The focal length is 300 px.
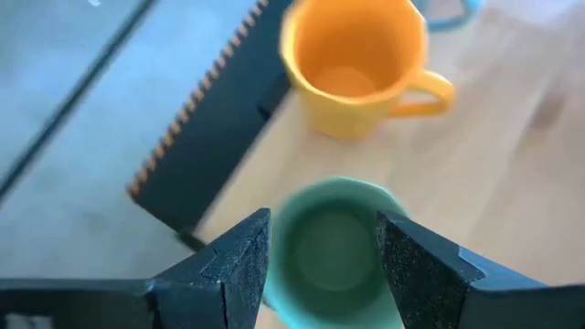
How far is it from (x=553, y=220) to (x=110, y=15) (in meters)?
1.914

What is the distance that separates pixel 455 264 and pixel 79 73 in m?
1.831

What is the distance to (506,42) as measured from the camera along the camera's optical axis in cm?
27.3

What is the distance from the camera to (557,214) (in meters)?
0.321

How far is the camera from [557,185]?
329mm

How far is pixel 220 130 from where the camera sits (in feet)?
4.220

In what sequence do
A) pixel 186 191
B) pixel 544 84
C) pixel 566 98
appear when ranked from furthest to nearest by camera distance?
1. pixel 186 191
2. pixel 566 98
3. pixel 544 84

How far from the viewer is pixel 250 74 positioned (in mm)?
1326

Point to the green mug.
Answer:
[334, 251]

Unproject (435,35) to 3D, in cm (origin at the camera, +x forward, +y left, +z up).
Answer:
(28.0, -13.4, 12.7)

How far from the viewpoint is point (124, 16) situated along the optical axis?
150.2cm

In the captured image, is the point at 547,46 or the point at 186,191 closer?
the point at 547,46

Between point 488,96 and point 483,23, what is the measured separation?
0.075 metres

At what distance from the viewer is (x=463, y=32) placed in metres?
0.278

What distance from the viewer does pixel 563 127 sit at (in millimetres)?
345

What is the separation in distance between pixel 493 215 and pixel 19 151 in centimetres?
184.3

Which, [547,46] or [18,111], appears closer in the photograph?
[547,46]

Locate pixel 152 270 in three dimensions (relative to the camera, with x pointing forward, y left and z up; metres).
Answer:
(1.209, 0.588, -0.426)
